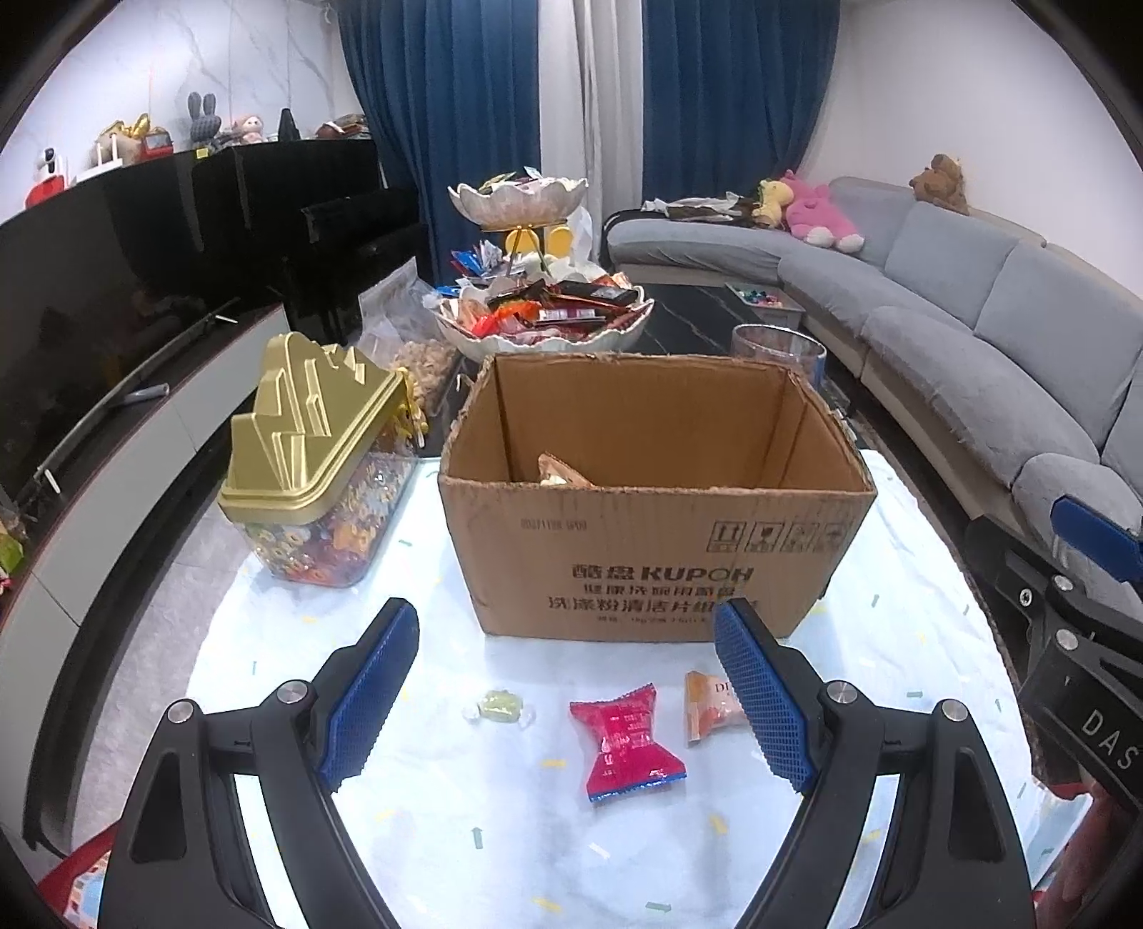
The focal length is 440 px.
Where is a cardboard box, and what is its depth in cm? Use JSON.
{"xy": [658, 544], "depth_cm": 22.1}
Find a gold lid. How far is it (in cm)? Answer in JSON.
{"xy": [316, 442], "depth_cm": 29.9}
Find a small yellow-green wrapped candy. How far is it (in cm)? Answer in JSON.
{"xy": [498, 705], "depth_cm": 25.8}
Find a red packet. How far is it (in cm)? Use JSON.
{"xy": [628, 744], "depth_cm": 21.5}
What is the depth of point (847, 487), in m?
0.22
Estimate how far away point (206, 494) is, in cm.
104.6
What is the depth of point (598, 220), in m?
2.20
